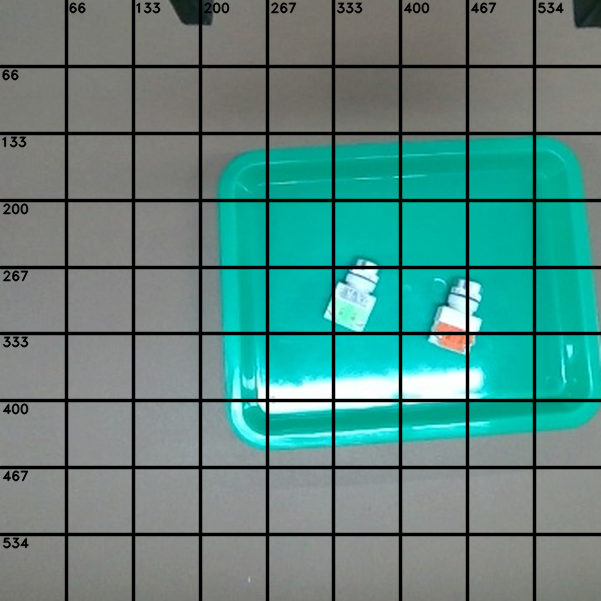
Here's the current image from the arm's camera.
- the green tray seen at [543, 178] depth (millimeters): 581
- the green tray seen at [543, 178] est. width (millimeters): 329
